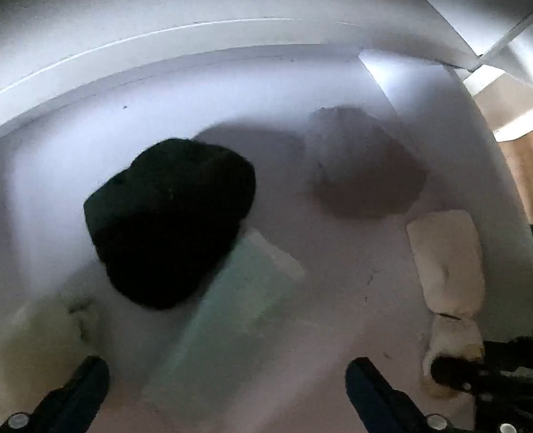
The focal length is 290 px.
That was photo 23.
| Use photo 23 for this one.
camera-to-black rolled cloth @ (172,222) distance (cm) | 14.2 |
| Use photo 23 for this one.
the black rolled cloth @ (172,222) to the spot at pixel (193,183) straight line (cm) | 2.3 |
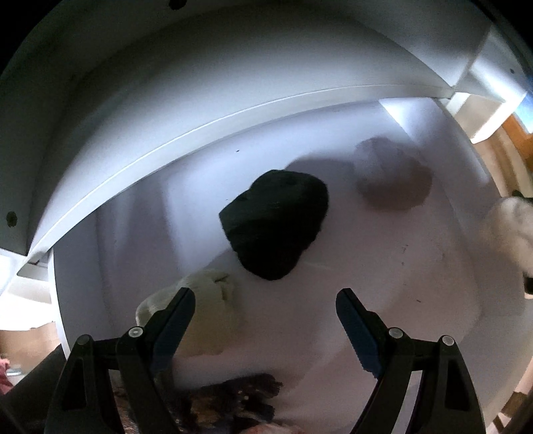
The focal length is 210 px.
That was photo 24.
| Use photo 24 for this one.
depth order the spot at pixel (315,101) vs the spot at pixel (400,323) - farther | spot at pixel (400,323) |
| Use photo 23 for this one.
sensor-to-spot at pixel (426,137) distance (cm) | 20.5 |
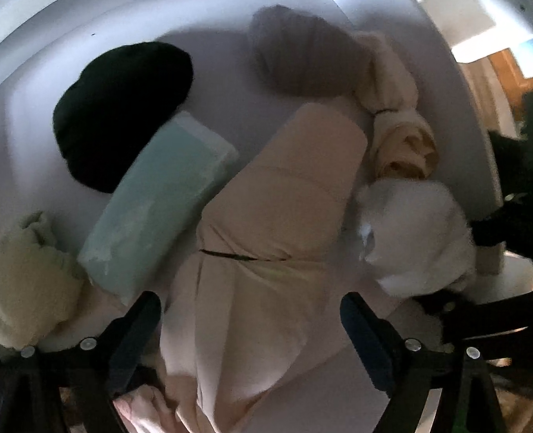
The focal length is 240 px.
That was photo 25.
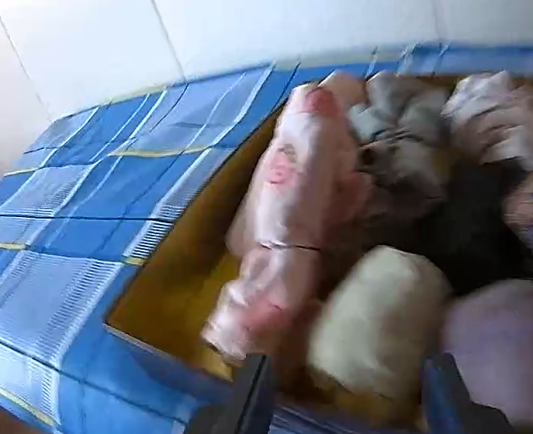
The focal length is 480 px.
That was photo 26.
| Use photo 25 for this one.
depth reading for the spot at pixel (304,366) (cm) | 22.5 |
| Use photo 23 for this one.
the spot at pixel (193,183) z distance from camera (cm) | 14.7 |
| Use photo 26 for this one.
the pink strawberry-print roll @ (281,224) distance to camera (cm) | 24.7 |
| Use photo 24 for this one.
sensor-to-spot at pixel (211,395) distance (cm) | 12.9 |
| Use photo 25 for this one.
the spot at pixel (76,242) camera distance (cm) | 17.6 |
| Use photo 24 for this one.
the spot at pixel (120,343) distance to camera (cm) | 5.6 |
